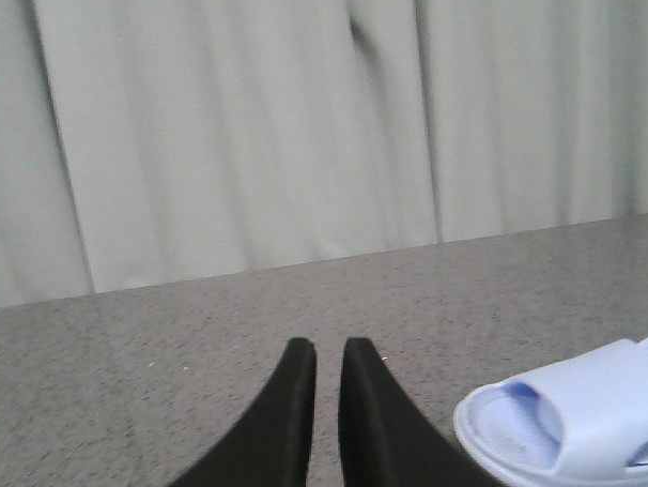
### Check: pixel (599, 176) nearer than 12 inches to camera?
No.

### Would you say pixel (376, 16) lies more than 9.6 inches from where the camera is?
Yes.

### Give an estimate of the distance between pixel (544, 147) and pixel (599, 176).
As the crow flies, pixel (544, 147) to pixel (599, 176) is 3.4 inches.

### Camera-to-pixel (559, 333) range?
The distance from the camera to pixel (559, 333) comes out to 17.9 inches.

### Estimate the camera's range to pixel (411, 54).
Pixel (411, 54) sits 24.5 inches from the camera.

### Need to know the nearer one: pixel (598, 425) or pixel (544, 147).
Of pixel (598, 425) and pixel (544, 147), the one in front from the camera's view is pixel (598, 425).

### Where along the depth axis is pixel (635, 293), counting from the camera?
In camera coordinates, pixel (635, 293) has a depth of 20.2 inches.

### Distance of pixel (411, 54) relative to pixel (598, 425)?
The 3D distance between pixel (598, 425) and pixel (411, 54) comes to 18.5 inches.

